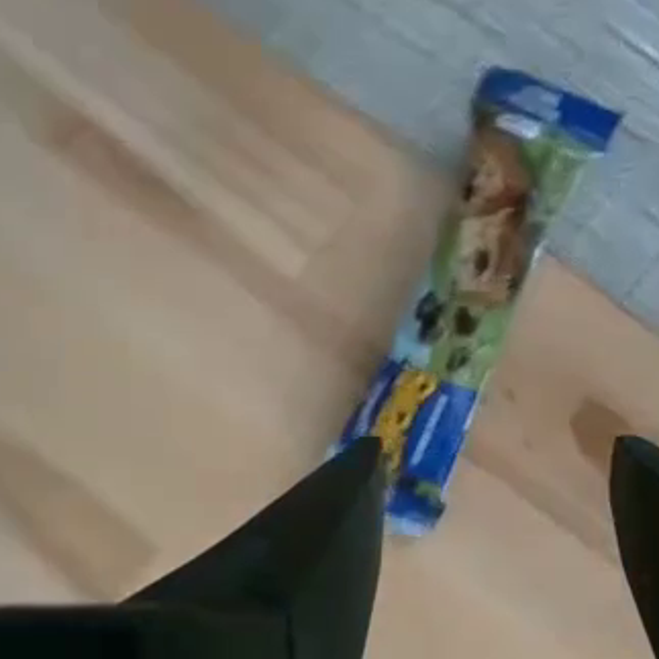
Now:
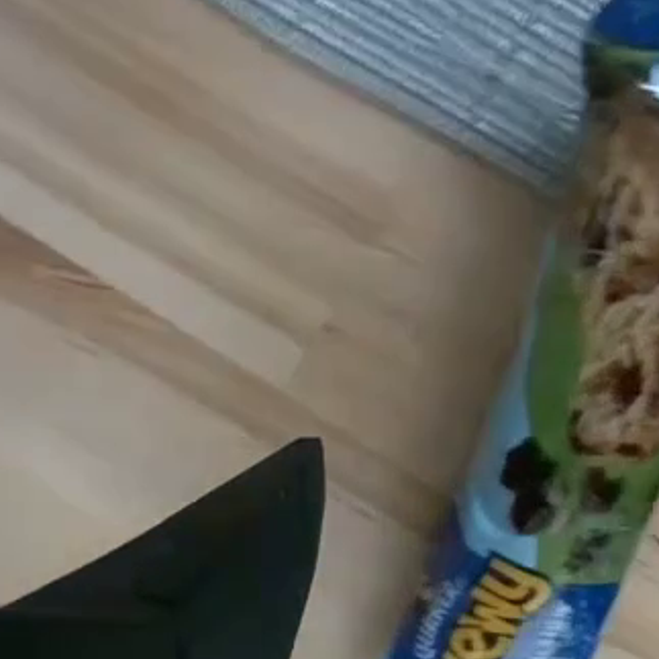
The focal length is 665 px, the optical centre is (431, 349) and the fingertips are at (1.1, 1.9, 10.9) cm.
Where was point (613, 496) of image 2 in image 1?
[472, 329]
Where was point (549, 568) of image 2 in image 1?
[437, 367]
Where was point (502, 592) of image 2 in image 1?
[409, 385]
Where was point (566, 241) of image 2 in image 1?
[455, 190]
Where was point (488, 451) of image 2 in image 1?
[408, 302]
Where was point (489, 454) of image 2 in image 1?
[409, 304]
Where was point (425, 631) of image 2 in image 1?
[362, 415]
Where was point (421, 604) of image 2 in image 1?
[361, 396]
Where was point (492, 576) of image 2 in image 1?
[404, 375]
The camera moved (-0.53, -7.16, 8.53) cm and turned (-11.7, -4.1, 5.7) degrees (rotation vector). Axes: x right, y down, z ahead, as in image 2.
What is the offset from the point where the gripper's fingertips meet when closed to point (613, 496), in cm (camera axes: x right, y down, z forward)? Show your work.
Same point in image 1: (472, 329)
Lens distortion: small
Corrected for the turn = (472, 329) rotated by (11.7, 4.1, -5.7) degrees = (513, 183)
Shift in y = 183 - 496 = -313 px
Pixels from centre = 183 - 349 = -166 px
Depth = (focal length * move down - pixels from centre * move ahead) / shift = (665 * (-7.16) - (-166) * 8.53) / (-313) = (-4761.4 - (-1415.98)) / (-313) = -3345.42 / (-313) = 10.7 cm
Right of the camera = (x - centre x) * depth / focal length = (613 - 431) * 10.7 / 665 = 2.9 cm
Down from the camera = (y - centre y) * depth / focal length = (496 - 349) * 10.7 / 665 = 2.4 cm
Offset = (right, down, depth) - fingertips = (2.9, 2.4, 10.7) - (1.1, 1.9, 10.9) = (1.8, 0.5, -0.2) cm
Between the fingers? yes
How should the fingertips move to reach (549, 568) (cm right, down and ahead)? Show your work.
Same point in image 1: (437, 367)
Lens distortion: small
Corrected for the turn = (437, 367) rotated by (11.7, 4.1, -5.7) degrees = (480, 227)
Shift in y = 227 - 568 = -341 px
Pixels from centre = 227 - 349 = -122 px
Depth = (focal length * move down - pixels from centre * move ahead) / shift = (665 * (-7.16) - (-122) * 8.53) / (-341) = (-4761.4 - (-1040.66)) / (-341) = -3720.74 / (-341) = 10.9 cm
Right of the camera = (x - centre x) * depth / focal length = (549 - 431) * 10.9 / 665 = 1.9 cm
Down from the camera = (y - centre y) * depth / focal length = (568 - 349) * 10.9 / 665 = 3.6 cm
Offset = (right, down, depth) - fingertips = (1.9, 3.6, 10.9) - (1.1, 1.9, 10.9) = (0.8, 1.7, 0.0) cm
Between the fingers? maybe
